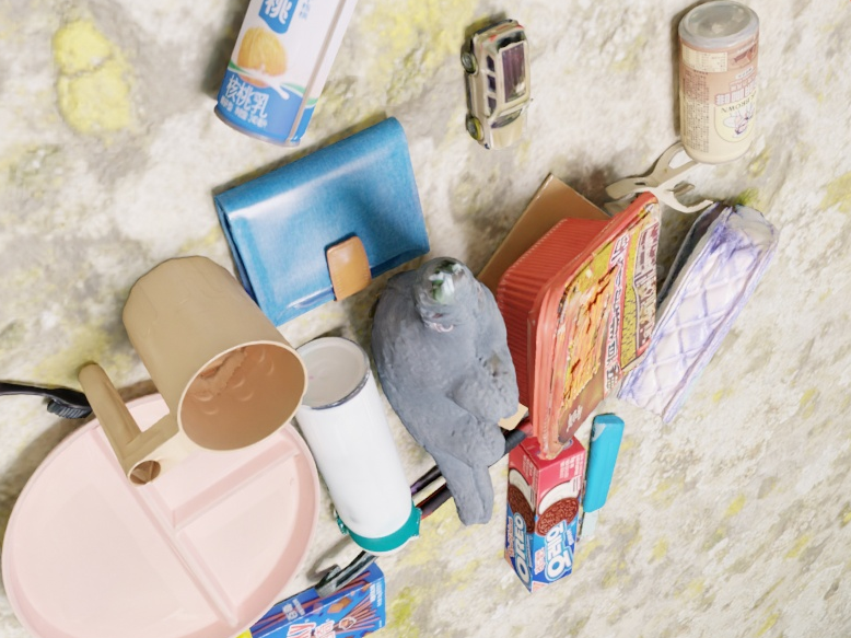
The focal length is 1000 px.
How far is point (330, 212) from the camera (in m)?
0.65
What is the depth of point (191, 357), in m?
0.58
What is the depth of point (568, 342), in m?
0.74
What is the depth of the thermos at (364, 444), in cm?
80.4
